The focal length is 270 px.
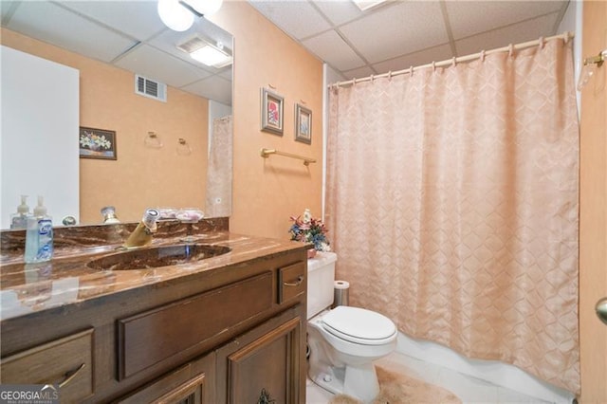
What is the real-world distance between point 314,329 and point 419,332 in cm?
80

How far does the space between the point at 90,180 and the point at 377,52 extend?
6.55ft

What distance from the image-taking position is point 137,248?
3.23ft

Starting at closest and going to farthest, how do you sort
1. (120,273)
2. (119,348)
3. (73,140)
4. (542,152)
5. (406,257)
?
(119,348) < (120,273) < (73,140) < (542,152) < (406,257)

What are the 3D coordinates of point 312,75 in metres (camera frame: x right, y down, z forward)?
(0.07, -1.00, 2.15)

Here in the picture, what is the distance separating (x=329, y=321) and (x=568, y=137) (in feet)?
5.47

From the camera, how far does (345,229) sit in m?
2.20

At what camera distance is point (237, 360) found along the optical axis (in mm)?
812

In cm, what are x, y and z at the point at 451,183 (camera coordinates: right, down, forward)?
(99, -12, 180)

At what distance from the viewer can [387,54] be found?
207 centimetres

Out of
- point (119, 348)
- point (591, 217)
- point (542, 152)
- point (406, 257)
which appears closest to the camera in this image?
point (119, 348)

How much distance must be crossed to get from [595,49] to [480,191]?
803 mm

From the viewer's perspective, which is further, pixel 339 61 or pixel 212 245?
pixel 339 61

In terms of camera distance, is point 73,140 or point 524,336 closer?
point 73,140

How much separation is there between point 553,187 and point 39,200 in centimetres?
235

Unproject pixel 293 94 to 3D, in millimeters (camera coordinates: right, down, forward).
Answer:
(-72, -774, 1953)

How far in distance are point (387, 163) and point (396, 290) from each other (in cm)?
94

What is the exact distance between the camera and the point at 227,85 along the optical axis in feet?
4.84

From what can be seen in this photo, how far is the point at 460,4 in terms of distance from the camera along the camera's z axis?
153cm

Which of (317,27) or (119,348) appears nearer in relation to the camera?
(119,348)

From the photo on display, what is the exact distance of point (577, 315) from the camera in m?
1.46

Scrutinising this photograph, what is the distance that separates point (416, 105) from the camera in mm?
1915

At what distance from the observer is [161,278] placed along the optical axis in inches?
24.9
